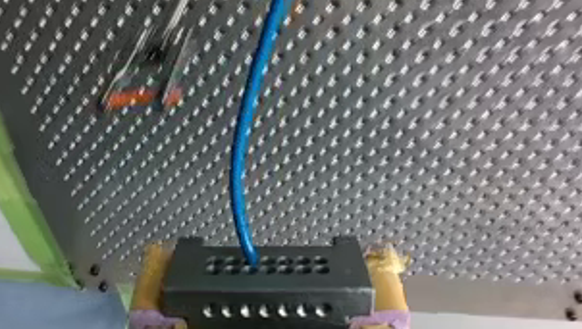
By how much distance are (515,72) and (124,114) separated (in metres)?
0.296

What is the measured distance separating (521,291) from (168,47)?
15.84 inches

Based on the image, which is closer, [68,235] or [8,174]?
[8,174]

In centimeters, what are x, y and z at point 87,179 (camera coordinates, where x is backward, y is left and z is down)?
(-53.0, 18.8, 1.4)

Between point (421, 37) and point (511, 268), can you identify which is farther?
point (511, 268)

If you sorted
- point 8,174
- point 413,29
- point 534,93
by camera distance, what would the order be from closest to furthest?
point 413,29, point 534,93, point 8,174

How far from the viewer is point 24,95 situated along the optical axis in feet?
1.524

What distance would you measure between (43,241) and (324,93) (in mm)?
356

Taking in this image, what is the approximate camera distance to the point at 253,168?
498mm

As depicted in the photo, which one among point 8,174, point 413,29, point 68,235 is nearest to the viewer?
point 413,29

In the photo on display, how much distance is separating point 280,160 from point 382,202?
9.8cm

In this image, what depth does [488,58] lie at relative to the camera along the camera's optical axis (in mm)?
402

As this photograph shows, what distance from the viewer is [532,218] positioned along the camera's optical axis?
50.1cm

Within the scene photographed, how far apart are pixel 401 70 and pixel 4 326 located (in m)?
0.609

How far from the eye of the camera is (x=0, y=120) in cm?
48.6

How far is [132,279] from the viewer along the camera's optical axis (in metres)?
0.634

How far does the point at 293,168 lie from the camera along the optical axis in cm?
49.3

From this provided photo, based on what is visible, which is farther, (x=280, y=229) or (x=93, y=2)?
(x=280, y=229)

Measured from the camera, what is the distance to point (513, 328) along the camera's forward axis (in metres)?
0.619

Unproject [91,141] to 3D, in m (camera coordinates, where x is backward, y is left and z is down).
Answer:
(-0.495, 0.172, -0.020)

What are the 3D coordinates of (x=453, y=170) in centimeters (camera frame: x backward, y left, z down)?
(-47.5, -13.1, 0.5)

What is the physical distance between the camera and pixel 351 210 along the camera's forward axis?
52.0cm

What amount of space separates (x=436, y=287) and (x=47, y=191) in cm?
39.3
